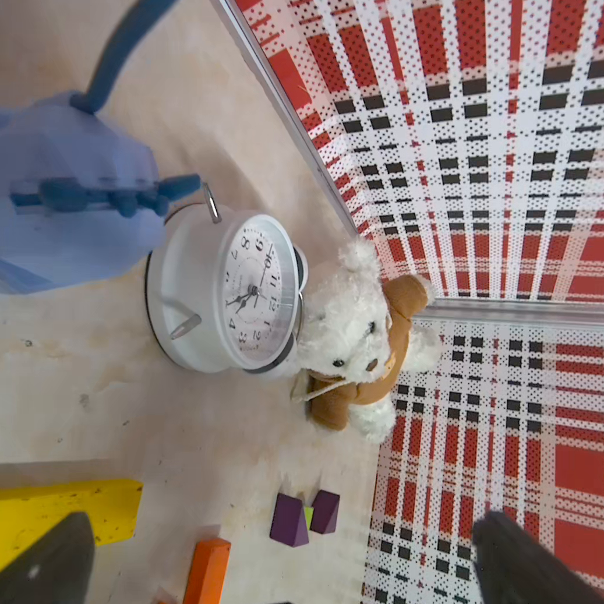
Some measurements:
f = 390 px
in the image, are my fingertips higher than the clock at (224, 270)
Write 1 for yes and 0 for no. 0.
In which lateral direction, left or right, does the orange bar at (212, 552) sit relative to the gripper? Left for the orange bar at (212, 552).
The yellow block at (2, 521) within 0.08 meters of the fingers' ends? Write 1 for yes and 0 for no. 0
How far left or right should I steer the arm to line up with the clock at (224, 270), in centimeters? For the clock at (224, 270): 3.3 centimeters to the left.
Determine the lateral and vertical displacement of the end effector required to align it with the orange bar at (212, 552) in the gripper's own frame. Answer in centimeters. To line the gripper up with the orange bar at (212, 552) in its own frame, it should move 5.2 centimeters to the left and 20.0 centimeters down.
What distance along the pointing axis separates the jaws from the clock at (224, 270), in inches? About 6.0 inches.
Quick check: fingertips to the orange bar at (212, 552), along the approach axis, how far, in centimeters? The orange bar at (212, 552): 12.8 centimeters.
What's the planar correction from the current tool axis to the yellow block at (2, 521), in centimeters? To line the gripper up with the yellow block at (2, 521) in its own frame, it should move 12.0 centimeters to the left and 6.3 centimeters down.
